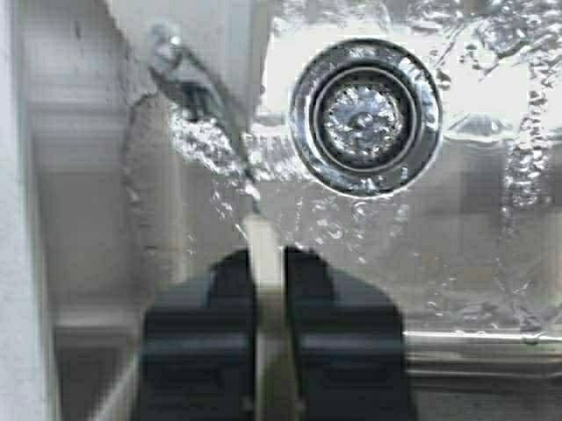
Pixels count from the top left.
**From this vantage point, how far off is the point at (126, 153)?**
About 0.338 metres.

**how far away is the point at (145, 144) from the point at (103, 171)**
About 0.044 metres.

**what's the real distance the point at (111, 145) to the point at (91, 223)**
About 0.046 metres.

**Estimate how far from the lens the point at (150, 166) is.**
About 0.370 metres.

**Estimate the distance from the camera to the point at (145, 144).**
About 0.361 metres.

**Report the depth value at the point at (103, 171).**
About 0.325 metres.

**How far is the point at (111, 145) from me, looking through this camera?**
About 0.332 metres.

